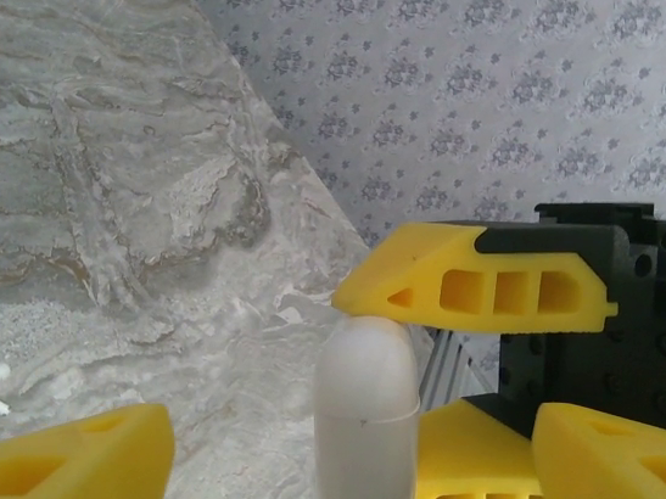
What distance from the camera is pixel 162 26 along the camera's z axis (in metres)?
0.566

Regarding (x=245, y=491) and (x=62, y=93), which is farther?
(x=62, y=93)

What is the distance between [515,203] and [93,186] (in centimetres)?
53.2

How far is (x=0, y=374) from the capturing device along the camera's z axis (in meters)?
0.284

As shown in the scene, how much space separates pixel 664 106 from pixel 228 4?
1.984ft

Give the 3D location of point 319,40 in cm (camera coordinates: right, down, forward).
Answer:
(-1.9, -30.0, 68.4)

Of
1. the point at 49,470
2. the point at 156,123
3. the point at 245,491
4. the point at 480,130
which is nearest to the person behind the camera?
the point at 49,470

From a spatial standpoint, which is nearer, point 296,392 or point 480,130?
point 296,392

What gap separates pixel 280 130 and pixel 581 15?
1.318ft

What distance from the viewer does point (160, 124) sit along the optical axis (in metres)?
0.488

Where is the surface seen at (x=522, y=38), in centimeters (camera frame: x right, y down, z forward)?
(23.9, -26.5, 59.4)

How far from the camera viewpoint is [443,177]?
2.272 feet

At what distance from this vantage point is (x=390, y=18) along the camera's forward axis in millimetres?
640

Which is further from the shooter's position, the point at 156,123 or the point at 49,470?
the point at 156,123

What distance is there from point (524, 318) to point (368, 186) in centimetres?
63.8

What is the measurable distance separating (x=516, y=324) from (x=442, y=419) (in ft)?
0.140

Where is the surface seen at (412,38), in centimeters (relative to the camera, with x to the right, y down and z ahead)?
(10.7, -28.4, 63.9)

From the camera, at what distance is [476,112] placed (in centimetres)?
64.4

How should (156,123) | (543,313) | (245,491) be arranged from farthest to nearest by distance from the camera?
1. (156,123)
2. (245,491)
3. (543,313)

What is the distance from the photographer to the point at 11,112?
0.367 m

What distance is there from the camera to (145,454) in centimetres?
8.8

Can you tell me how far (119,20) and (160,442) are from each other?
54.4cm

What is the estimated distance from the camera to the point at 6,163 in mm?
346
